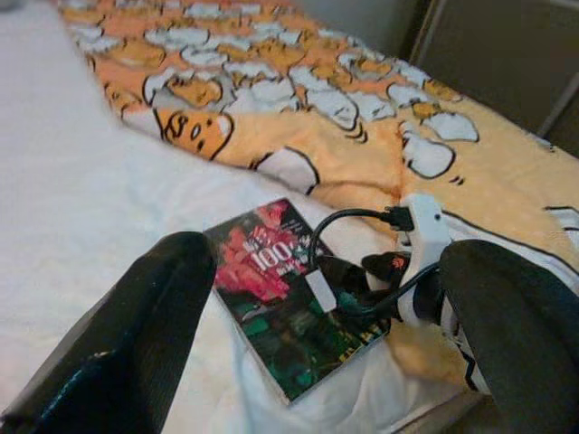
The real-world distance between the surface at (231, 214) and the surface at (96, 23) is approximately 72 centimeters.
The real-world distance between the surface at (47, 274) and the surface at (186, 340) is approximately 35 centimeters.
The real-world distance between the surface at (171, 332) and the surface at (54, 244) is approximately 38 centimeters.
